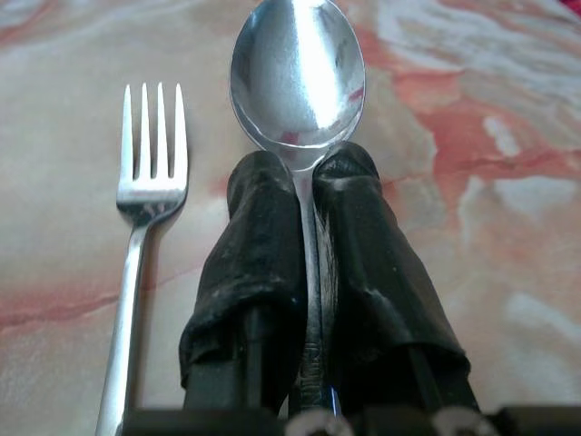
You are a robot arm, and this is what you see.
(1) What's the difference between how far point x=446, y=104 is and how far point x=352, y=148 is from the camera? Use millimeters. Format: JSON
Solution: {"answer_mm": 68}
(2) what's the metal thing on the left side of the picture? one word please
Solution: fork
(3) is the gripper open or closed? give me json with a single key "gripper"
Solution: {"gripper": "closed"}
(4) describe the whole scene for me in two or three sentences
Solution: a gripper with two black-covered fingers is closed around the handle of a shiny metal spoon, with the bowl pointing away from the camera. a metal fork lies to the left, roughly alongside it. they're on a marbled surface in beige, white and reddish tones.
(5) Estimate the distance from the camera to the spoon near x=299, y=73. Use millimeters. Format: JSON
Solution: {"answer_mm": 109}
